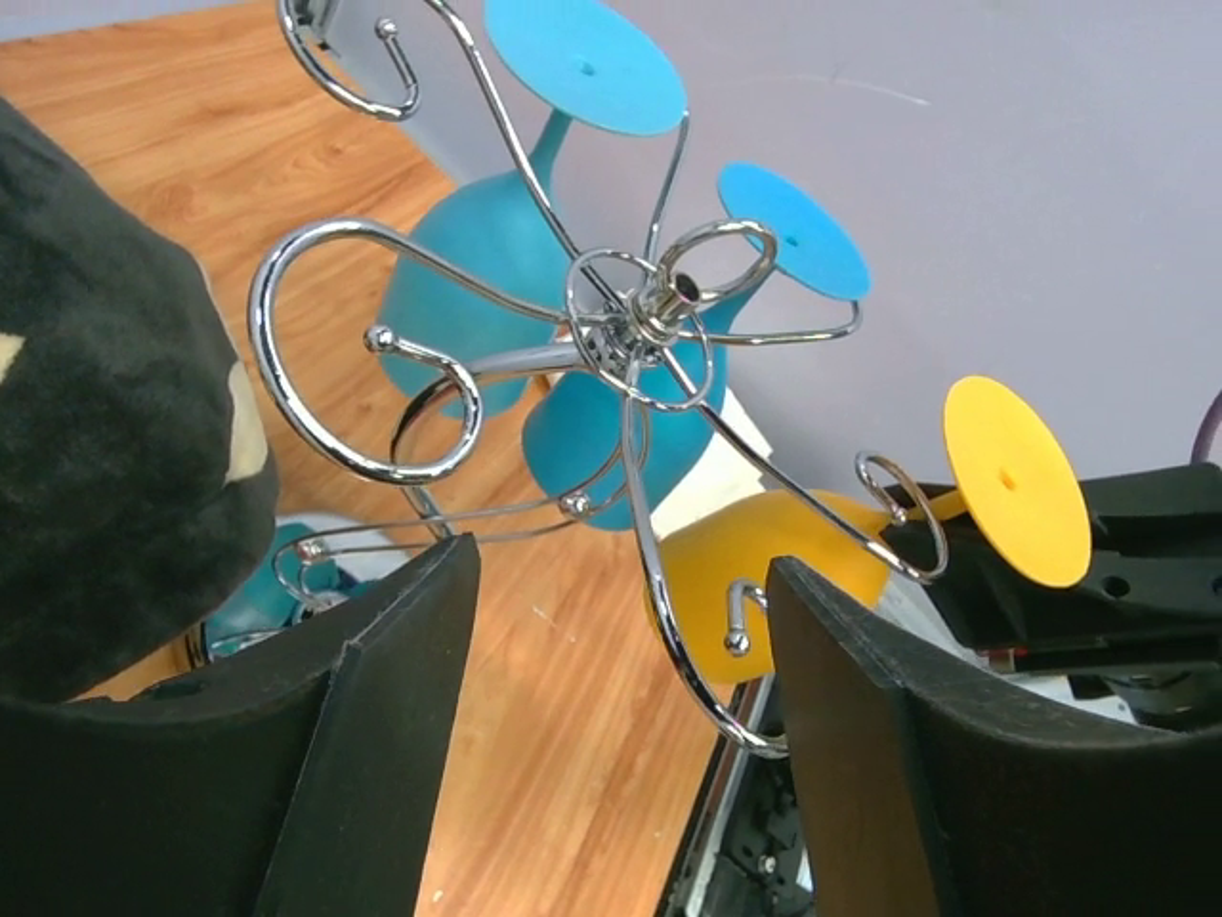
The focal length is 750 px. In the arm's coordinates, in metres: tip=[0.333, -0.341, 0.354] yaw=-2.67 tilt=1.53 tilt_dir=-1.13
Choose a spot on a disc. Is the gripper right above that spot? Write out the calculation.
Disc: at (1016, 478)
Going straight down, the gripper lands at: (247, 825)
Gap right in the image ≈ 0.151 m
Gap up in the image ≈ 0.074 m
Image right, in the arm's axes = (cos(yaw), sin(yaw)) = (cos(-2.67), sin(-2.67)) = (-0.891, -0.454)
Image up, in the arm's axes = (-sin(yaw), cos(yaw)) = (0.454, -0.891)
Move = gap right × image right + gap up × image up = 0.151 × (-0.891, -0.454) + 0.074 × (0.454, -0.891) = (-0.101, -0.134) m
New position = tip + move = (0.333, -0.341) + (-0.101, -0.134) = (0.232, -0.475) m
Distance to move = √((-0.101)² + (-0.134)²) = 0.168 m
Lined up (within 0.02 m)? 0.168 ≥ 0.02, so no
